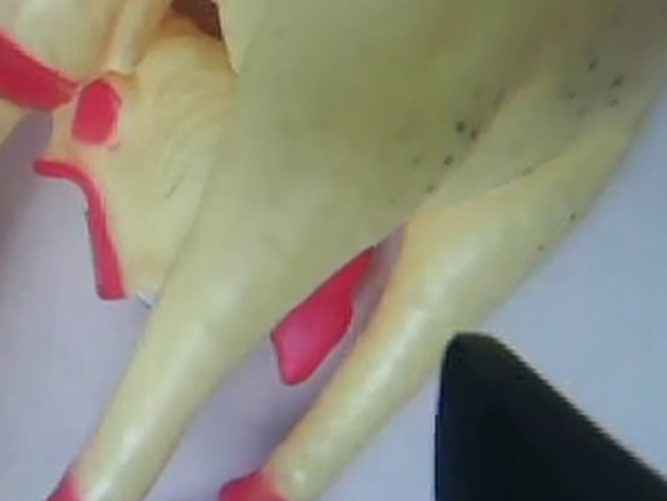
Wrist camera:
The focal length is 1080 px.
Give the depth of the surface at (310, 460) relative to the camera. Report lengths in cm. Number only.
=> 21.7
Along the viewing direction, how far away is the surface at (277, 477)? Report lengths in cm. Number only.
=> 21.9
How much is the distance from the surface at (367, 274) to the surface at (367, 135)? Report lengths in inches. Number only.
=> 3.0
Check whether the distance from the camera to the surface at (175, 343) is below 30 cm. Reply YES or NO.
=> YES
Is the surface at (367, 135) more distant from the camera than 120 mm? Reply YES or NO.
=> YES
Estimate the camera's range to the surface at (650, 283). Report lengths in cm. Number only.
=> 22.4
